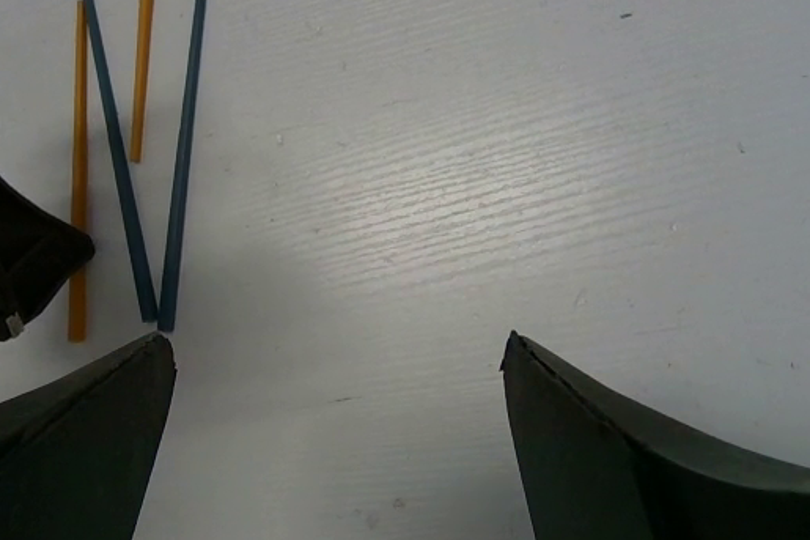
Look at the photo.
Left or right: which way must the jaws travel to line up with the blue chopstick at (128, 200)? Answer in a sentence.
The side of the gripper that the blue chopstick at (128, 200) is on is the left.
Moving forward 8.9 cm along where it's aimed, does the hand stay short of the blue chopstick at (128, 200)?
yes
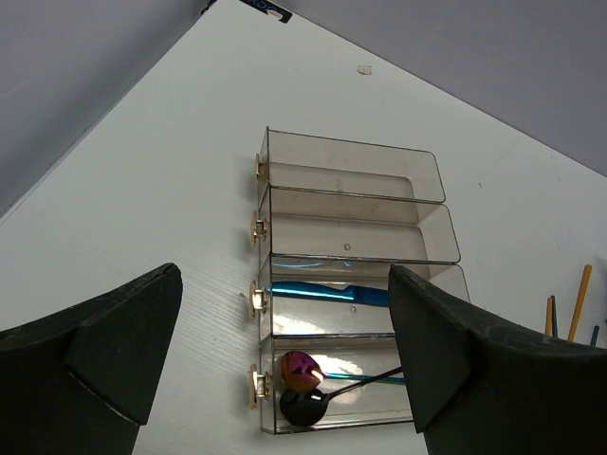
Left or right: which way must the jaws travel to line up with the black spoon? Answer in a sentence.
The side of the gripper that the black spoon is on is the right.
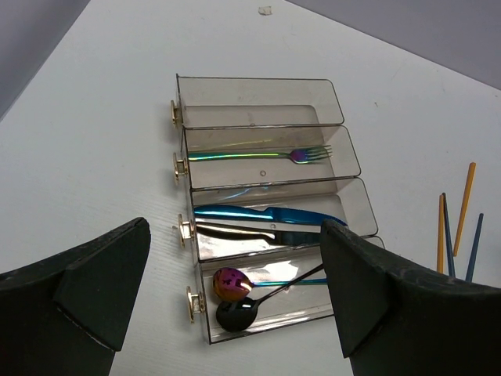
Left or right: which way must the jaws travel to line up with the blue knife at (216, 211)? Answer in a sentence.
The side of the gripper that the blue knife at (216, 211) is on is the left.
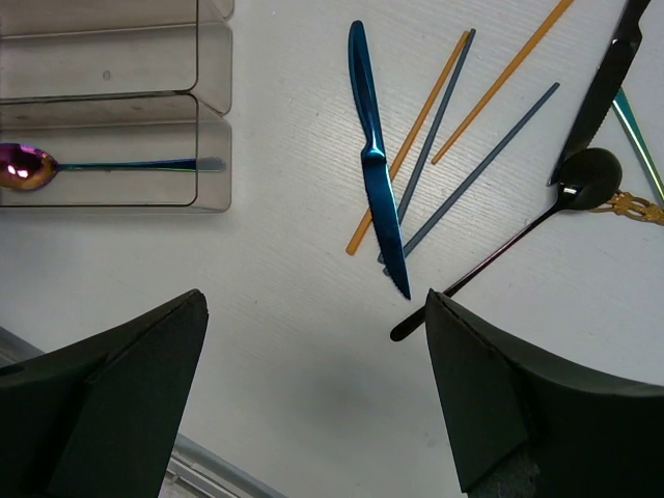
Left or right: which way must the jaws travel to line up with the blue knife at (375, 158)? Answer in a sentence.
The side of the gripper that the blue knife at (375, 158) is on is the right.
